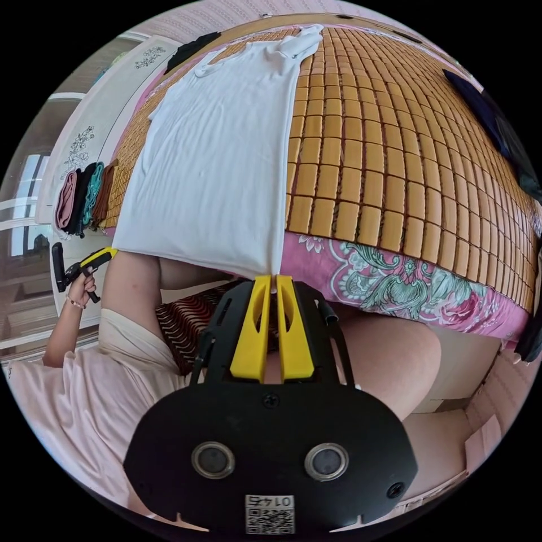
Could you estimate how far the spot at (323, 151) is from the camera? 0.139 m
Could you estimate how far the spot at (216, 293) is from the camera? 0.468 m
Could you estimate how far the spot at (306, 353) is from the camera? 0.065 m
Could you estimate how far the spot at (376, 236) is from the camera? 0.135 m
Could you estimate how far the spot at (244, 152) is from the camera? 0.169 m
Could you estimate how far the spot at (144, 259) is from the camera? 0.386 m
